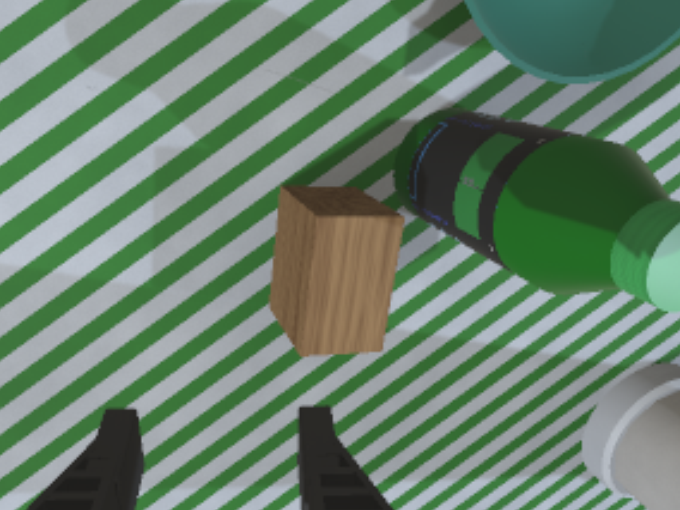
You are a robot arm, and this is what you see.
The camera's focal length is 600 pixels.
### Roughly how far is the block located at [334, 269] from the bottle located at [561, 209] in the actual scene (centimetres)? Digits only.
8

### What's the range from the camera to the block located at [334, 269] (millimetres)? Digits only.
234

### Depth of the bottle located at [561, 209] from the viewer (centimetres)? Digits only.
20

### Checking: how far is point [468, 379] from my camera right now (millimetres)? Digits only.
347

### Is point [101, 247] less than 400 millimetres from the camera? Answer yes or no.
yes

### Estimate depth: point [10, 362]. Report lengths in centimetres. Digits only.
25

